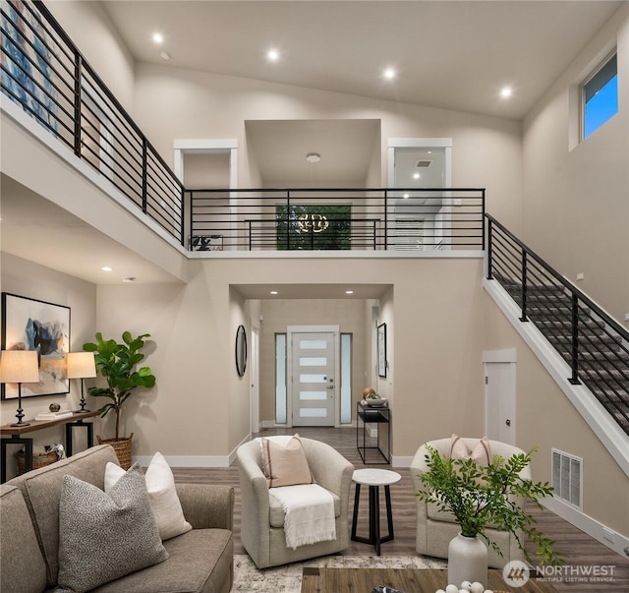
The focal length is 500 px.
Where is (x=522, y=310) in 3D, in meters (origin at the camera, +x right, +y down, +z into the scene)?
(2.17, 0.14, 5.21)

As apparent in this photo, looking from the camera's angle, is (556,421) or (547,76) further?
(547,76)

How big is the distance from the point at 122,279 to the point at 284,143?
152 inches

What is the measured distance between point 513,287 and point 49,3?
6.01 meters

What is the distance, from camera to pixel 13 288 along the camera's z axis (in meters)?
4.59

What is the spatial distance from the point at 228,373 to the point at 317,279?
1.64 m

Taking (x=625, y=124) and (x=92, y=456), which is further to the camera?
(x=625, y=124)

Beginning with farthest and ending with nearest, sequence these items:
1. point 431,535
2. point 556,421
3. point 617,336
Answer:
point 617,336 > point 556,421 > point 431,535

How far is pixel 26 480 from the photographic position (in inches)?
85.2

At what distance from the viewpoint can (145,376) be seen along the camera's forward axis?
6.10m

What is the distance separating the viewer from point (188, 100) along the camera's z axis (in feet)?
24.6

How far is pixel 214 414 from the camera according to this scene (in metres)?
6.29

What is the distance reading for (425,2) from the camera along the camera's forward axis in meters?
5.42

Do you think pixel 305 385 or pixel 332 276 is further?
pixel 305 385

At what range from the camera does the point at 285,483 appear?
3645 millimetres

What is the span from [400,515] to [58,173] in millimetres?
3793

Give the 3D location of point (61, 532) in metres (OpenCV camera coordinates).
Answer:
(-1.08, 1.01, 2.14)

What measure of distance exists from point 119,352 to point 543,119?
20.8 ft

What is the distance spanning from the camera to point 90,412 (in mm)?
5469

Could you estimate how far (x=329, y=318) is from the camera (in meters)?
9.84

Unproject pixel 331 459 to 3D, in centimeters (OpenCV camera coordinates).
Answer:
(13, 121, 371)

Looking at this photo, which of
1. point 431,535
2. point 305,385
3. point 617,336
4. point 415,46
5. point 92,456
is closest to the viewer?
point 92,456

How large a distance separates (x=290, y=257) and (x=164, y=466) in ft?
12.6
